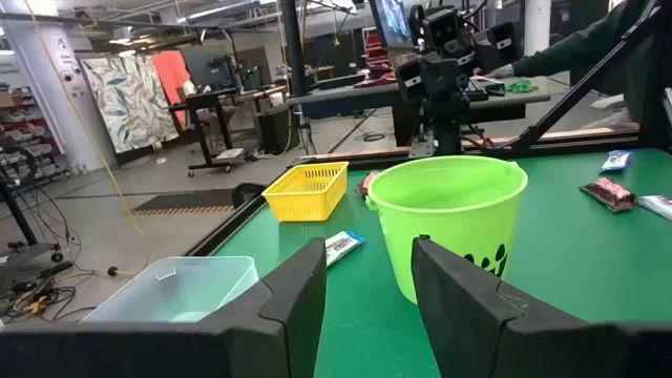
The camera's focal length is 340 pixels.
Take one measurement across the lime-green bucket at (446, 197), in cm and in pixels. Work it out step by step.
Real span ≈ 11.9 cm
Edges: (385, 240), (519, 199)
Span in pixels = √((519 − 385)² + (240 − 199)²) = 140 px
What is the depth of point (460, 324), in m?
0.072
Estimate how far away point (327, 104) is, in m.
1.111
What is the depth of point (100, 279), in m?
2.303
